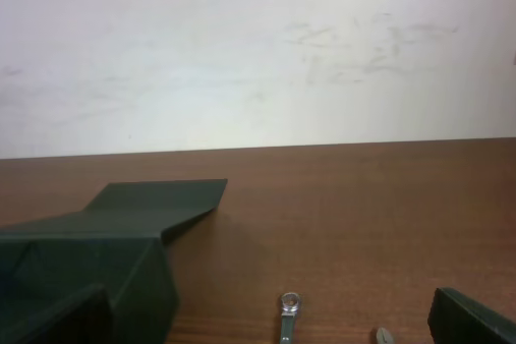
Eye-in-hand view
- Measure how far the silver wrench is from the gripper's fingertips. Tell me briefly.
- The silver wrench is located 0.251 metres from the end effector's fingertips.
